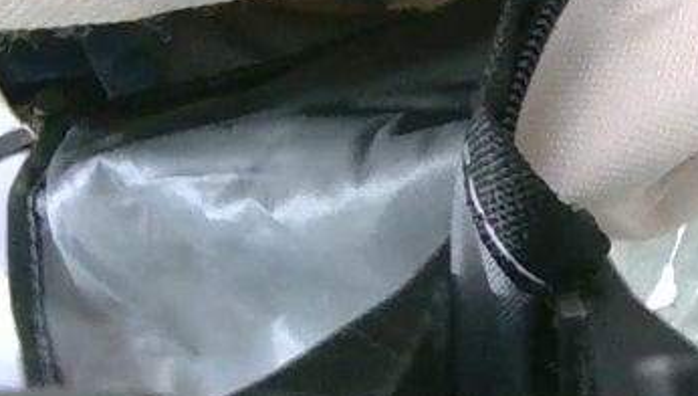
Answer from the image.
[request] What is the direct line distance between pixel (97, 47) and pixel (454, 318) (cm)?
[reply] 24.4 cm
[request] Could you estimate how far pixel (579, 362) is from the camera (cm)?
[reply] 8.3 cm
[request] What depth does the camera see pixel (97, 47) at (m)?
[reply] 0.313 m
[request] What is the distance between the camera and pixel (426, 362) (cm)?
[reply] 8.9 cm
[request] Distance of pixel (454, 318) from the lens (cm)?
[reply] 9.7 cm
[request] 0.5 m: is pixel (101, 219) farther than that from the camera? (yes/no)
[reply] no
